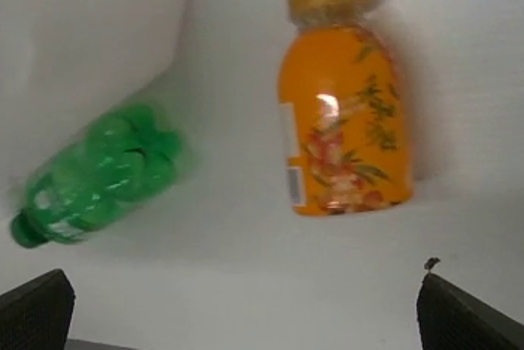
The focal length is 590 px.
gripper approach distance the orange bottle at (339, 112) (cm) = 13
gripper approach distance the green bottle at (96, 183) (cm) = 17
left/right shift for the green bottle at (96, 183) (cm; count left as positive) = 10
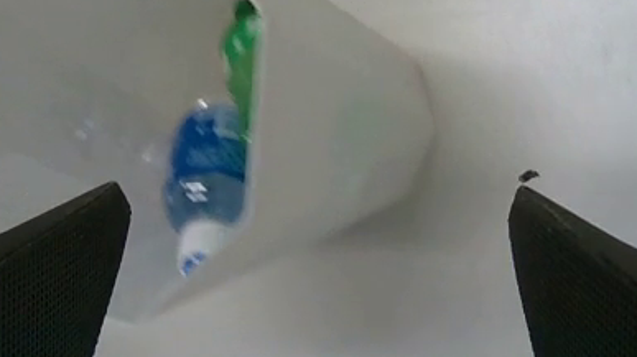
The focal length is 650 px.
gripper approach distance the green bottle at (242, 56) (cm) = 22
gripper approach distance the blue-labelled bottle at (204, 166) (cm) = 14
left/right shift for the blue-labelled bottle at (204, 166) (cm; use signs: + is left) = 8
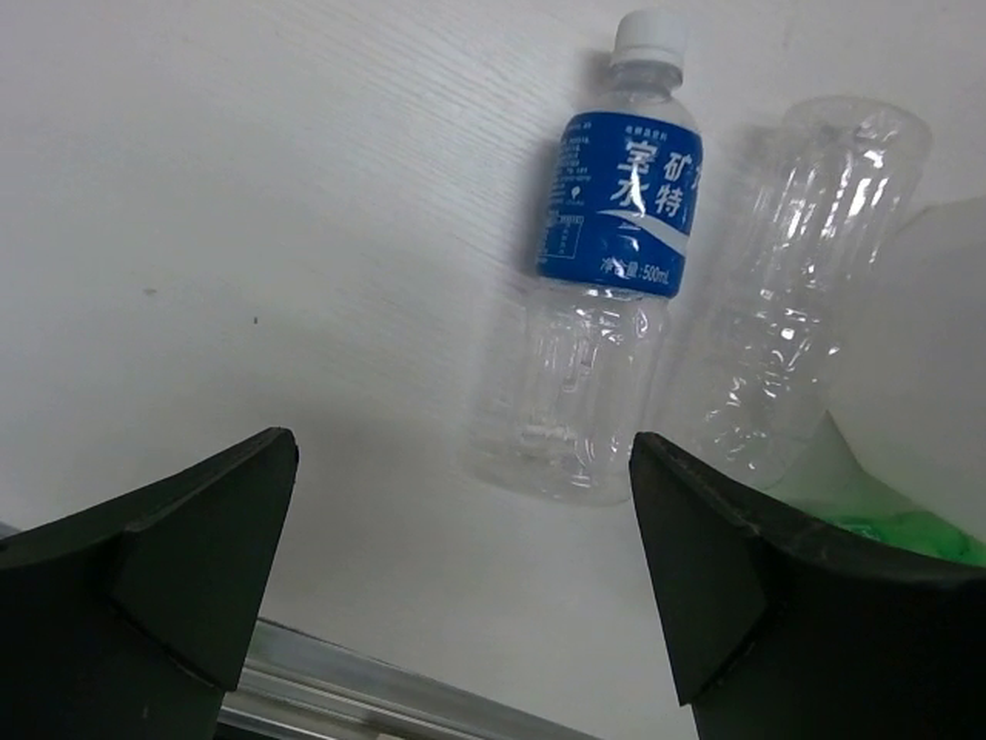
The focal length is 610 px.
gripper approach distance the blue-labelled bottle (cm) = 10
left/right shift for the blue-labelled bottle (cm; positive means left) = -6
